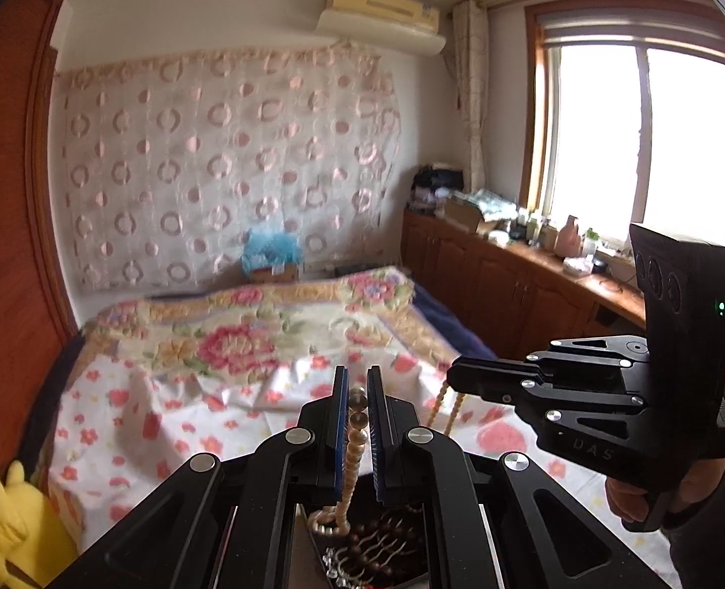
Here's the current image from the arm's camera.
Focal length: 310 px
### hey which is further back, point <610, 169> or point <128, 434>
point <610, 169>

### Find the real distance, not the image one, between point <394, 89> and point <277, 312>. (Unit: metres) A rough figure will do.
1.7 m

### Give me the range from the camera to point <277, 312>. (Unit: metres) A rough figure will do.
1.2 m

### Say which is more distant from the camera: point <587, 220> or point <256, 116>.
point <256, 116>

### Would point <394, 89> be more than 0.8 m from the camera in this shot?
yes

### What is the depth value of point <117, 293>? (Unit: metres) A rough figure will do.
1.6 m

### Estimate the true distance between point <610, 169> and point <128, 434>. (Unit: metres) A rough figure will do.
2.4 m

### Calculate the distance from point <256, 116> to point <587, 220>. (Unit: metres) A rough figure will do.
2.0 m

